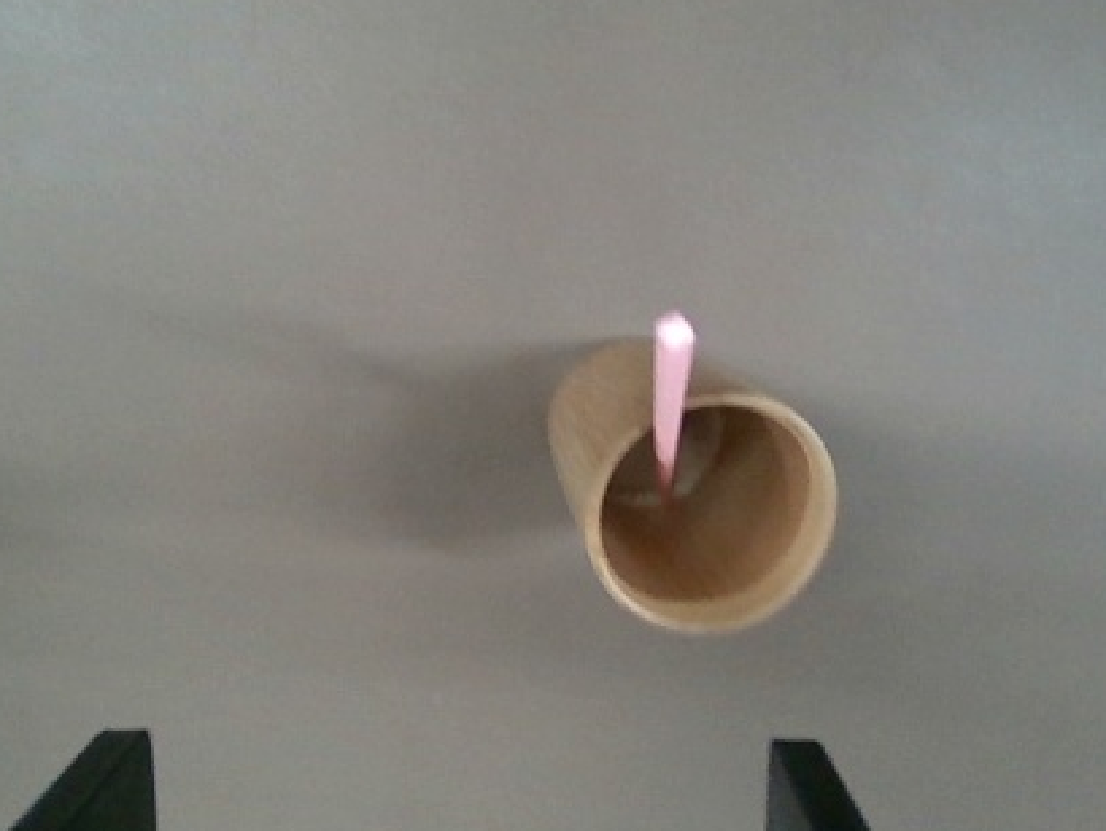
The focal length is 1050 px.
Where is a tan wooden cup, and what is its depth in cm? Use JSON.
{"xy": [708, 522], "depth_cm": 41.4}
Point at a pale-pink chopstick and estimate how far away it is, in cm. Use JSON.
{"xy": [667, 397], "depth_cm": 29.0}
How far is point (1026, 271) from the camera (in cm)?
46.3
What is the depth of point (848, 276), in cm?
45.6
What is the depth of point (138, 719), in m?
0.460
